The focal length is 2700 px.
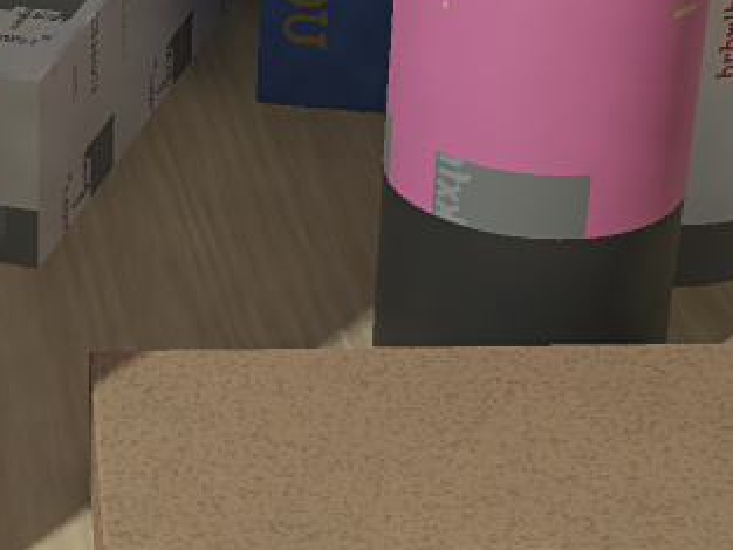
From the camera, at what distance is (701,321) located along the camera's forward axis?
0.57 meters

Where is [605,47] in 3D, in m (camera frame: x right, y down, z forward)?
(0.043, -0.041, 0.496)

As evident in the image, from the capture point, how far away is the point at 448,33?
503 millimetres

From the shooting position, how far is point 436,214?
0.52 meters

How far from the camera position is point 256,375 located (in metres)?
0.49

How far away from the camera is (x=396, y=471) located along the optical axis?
463 mm

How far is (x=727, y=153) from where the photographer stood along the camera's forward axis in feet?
1.88

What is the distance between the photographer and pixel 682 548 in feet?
1.47

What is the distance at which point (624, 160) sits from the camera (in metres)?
0.51

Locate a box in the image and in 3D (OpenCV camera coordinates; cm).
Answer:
(69, 29), at (-6.4, -5.3, 57.9)
